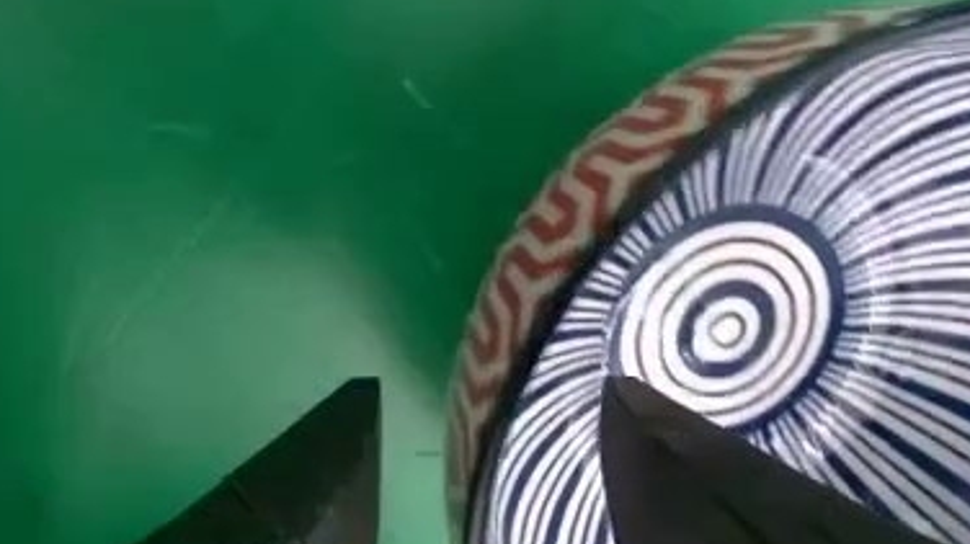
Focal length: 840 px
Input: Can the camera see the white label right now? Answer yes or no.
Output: no
Input: Is there a dark blue striped bowl in this image? Answer yes or no.
Output: yes
